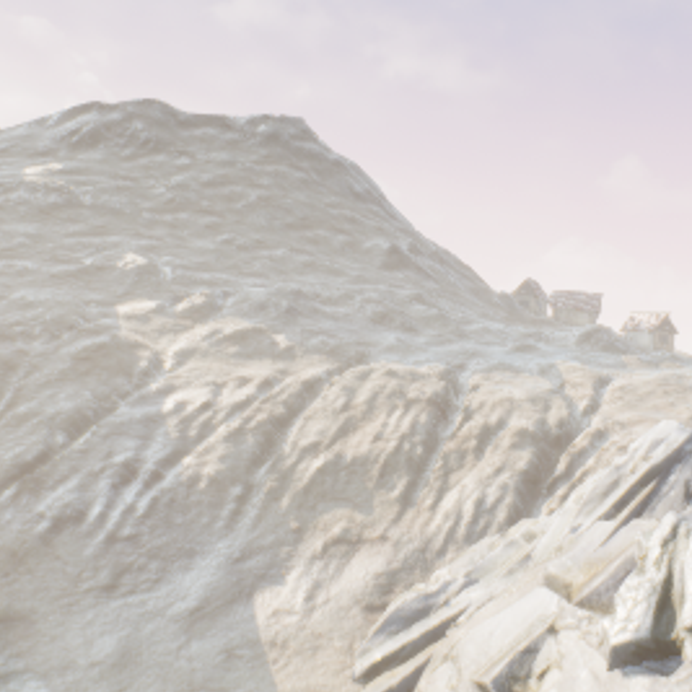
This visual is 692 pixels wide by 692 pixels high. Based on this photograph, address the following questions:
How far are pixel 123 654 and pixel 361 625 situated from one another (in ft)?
31.1

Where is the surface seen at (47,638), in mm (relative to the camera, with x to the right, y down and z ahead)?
(-11620, 11272, 36597)

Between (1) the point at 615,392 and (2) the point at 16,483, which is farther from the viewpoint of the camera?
(1) the point at 615,392

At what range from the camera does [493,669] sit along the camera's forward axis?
97.1 ft

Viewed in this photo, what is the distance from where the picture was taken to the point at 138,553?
41786 mm

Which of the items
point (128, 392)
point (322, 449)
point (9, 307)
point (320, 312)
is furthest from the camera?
point (320, 312)

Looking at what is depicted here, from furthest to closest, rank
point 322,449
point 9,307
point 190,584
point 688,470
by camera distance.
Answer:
point 9,307 > point 322,449 > point 190,584 > point 688,470

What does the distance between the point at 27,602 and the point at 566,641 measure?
2277 centimetres

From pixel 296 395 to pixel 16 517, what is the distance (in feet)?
63.1

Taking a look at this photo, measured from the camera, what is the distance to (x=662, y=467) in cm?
3289

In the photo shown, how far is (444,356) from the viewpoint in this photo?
70452 millimetres

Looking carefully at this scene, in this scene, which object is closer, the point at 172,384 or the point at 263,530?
the point at 263,530

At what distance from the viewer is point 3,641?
119 feet

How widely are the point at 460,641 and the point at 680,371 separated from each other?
44020 millimetres

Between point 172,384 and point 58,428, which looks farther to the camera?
point 172,384

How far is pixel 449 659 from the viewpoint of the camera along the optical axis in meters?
32.2

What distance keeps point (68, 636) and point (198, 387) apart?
22.4 meters

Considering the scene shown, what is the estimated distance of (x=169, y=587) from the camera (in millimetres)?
40175

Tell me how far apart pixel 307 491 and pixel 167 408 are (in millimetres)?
12229

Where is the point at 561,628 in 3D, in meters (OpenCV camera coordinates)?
(7.38, 9.31, 29.22)

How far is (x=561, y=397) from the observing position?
5668 cm

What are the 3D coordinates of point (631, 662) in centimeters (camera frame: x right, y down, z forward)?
(855, 917, 2562)

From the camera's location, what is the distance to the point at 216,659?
3572cm
